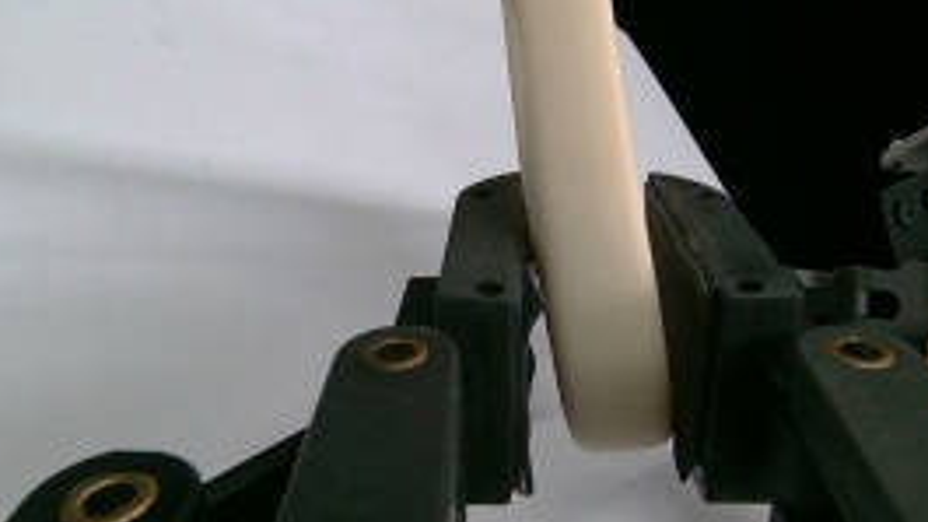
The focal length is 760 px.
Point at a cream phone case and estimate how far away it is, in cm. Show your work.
Position in the image: (579, 162)
Endpoints: (520, 142), (627, 126)
Size in the image = √((627 - 520)² + (142 - 126)²) = 108 px
Actual size ≈ 1.4 cm
Distance = focal length · actual size / size in the image = 760 · 1.4 / 108 = 9.9 cm
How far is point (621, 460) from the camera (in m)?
0.295
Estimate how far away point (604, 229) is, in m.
0.096
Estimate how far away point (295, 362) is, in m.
0.211
